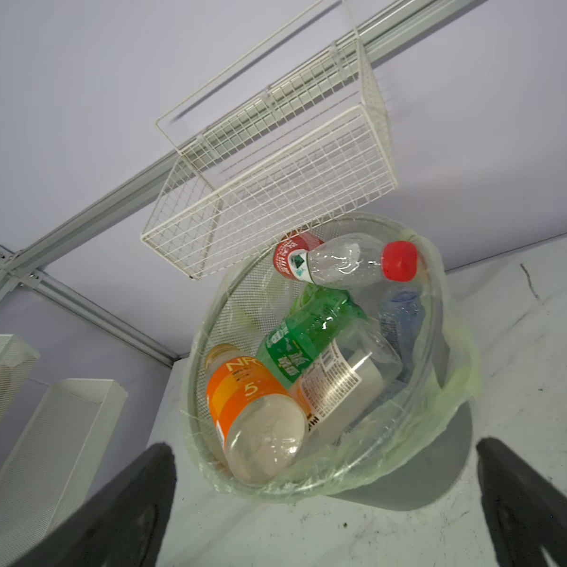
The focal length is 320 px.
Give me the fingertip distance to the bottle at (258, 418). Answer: 14.7 cm.
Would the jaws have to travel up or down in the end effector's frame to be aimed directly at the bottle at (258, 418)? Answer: Down.
